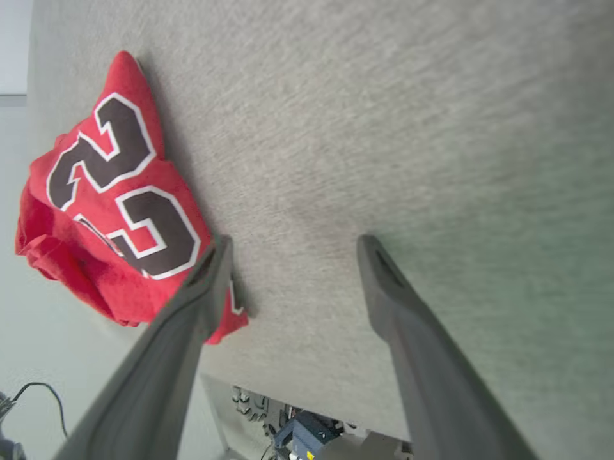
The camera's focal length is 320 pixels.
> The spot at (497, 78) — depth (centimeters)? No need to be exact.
7cm.
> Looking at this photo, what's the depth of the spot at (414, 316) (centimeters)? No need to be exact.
8cm.
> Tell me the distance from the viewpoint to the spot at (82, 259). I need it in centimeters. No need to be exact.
21cm.
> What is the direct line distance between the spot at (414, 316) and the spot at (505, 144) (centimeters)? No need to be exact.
5cm.
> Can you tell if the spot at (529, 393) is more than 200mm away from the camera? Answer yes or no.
No.
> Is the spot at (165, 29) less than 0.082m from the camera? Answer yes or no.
No.
